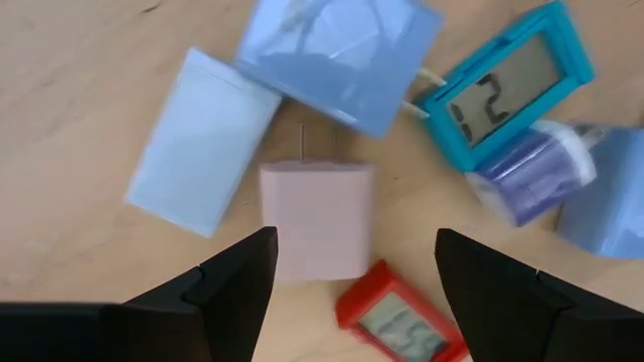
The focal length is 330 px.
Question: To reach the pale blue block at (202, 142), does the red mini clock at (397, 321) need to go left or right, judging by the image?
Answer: left

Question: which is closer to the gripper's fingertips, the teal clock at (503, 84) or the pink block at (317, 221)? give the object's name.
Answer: the pink block

